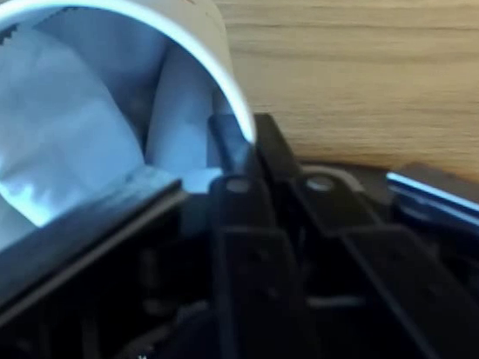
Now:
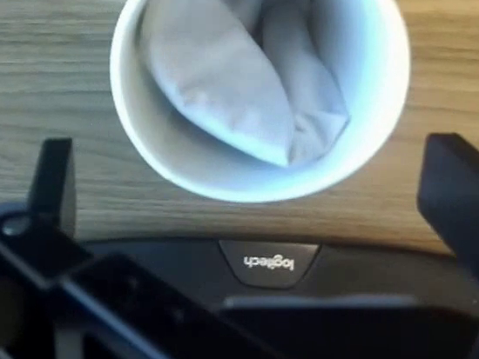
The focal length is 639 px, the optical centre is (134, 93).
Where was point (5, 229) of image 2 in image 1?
on the gripper
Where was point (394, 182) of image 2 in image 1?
[323, 100]
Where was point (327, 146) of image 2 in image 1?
moved
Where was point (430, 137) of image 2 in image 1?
on the gripper
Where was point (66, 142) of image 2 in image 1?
on the gripper
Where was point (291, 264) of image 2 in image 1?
hidden
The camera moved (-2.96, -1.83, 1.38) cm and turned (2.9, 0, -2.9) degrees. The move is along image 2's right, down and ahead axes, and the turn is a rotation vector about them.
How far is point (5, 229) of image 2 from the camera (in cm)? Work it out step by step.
Same point in image 1: it moves with the camera, so can't triangulate
Depth by eye: about 11.2 cm
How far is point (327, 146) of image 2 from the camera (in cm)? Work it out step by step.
Same point in image 1: it moved, so can't triangulate
Depth by eye: about 20.7 cm
